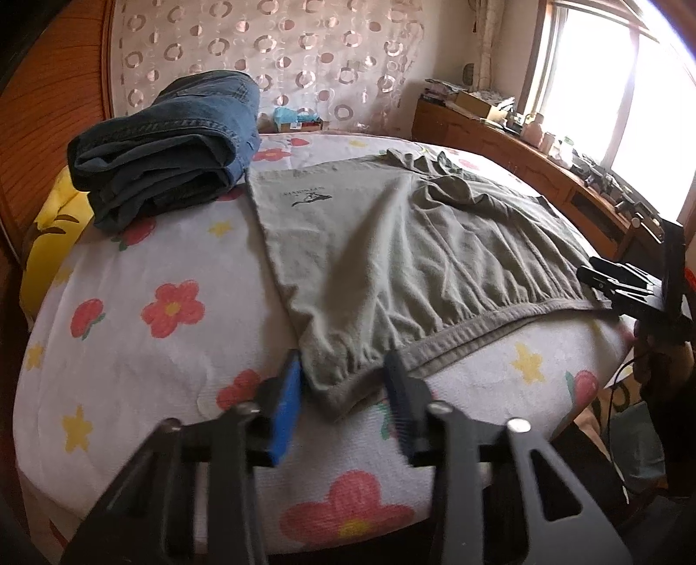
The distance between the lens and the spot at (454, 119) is 1513mm.
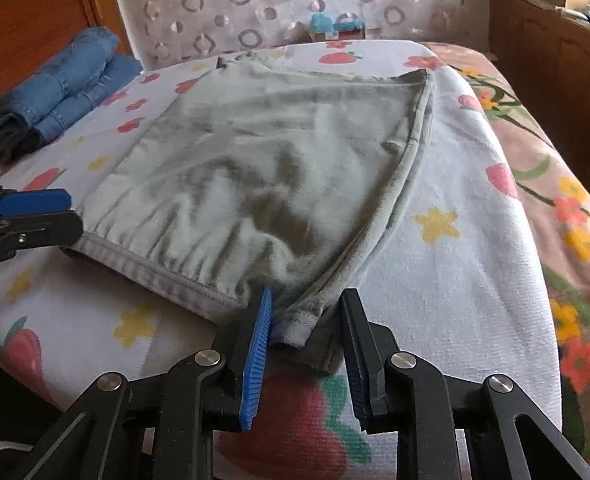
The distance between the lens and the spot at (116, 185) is 199mm.
